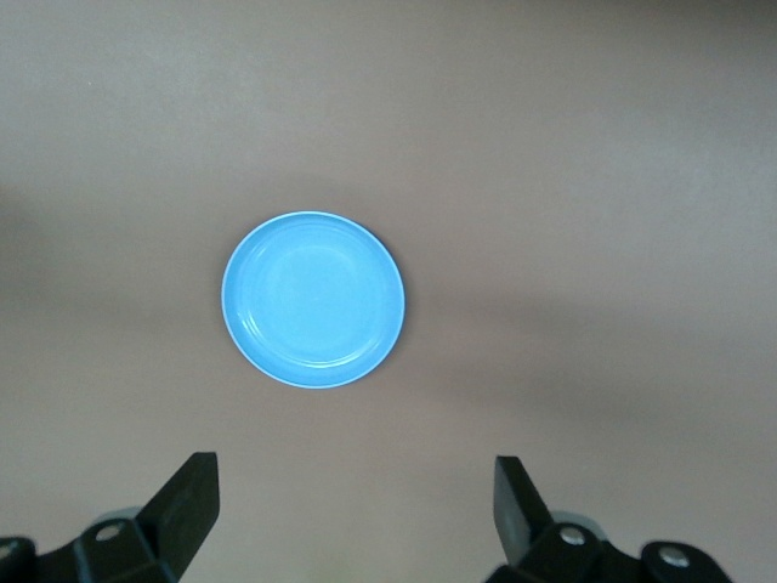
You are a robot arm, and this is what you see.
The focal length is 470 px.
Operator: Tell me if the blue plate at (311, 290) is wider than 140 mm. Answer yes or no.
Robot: Yes.
